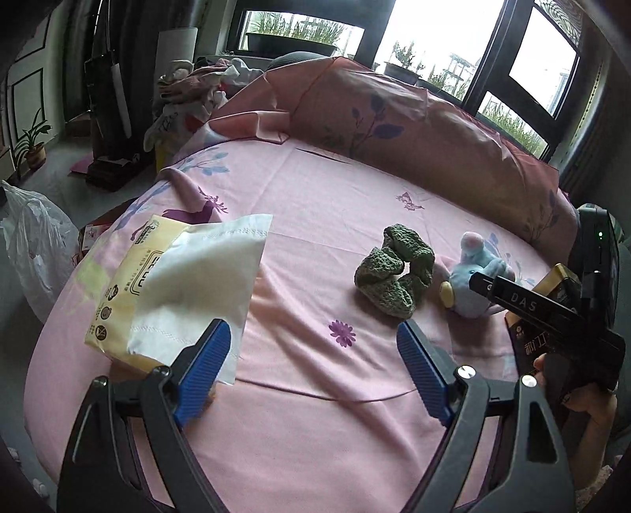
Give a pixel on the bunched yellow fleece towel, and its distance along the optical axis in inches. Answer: Not in the image.
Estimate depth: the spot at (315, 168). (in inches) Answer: 15.1 inches.
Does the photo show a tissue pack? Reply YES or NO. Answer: YES.
